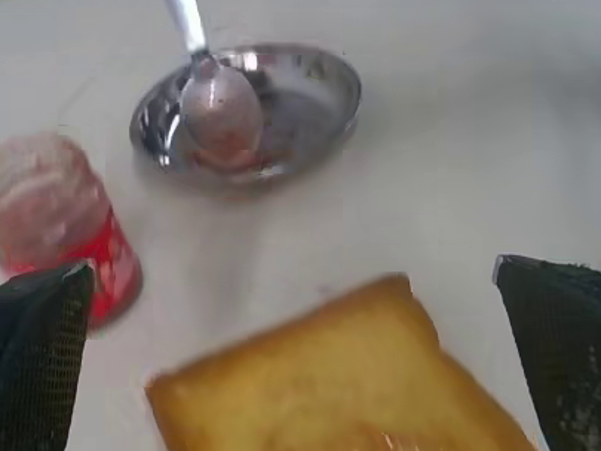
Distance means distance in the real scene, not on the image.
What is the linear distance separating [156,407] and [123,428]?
0.096ft

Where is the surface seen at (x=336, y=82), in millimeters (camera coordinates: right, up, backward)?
(21, 87, -362)

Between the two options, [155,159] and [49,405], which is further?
[155,159]

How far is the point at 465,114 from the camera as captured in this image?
1.162 ft

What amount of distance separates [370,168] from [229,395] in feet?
0.538

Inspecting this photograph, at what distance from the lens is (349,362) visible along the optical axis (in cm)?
21.6

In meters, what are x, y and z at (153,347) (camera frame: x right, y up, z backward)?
(-0.067, -0.056, -0.262)

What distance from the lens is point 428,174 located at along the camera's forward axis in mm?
322

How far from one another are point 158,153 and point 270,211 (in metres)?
0.080

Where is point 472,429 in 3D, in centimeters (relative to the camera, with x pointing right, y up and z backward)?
(5.5, -6.6, -19.3)

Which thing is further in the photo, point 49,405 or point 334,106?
point 334,106

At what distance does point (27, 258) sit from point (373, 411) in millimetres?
147

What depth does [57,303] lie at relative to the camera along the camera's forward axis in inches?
3.10

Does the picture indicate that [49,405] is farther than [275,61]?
No

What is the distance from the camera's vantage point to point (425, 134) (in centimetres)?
34.7

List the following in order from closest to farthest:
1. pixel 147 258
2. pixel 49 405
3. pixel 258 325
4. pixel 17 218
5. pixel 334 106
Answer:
pixel 49 405, pixel 17 218, pixel 258 325, pixel 147 258, pixel 334 106

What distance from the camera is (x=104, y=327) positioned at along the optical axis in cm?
27.3

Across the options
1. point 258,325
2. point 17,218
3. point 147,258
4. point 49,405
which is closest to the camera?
point 49,405

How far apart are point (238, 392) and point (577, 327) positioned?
0.155 metres

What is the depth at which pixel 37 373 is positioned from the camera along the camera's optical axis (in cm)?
7.2

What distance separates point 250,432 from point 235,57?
268 millimetres

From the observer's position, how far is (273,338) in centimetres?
22.9

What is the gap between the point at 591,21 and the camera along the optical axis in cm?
41.3
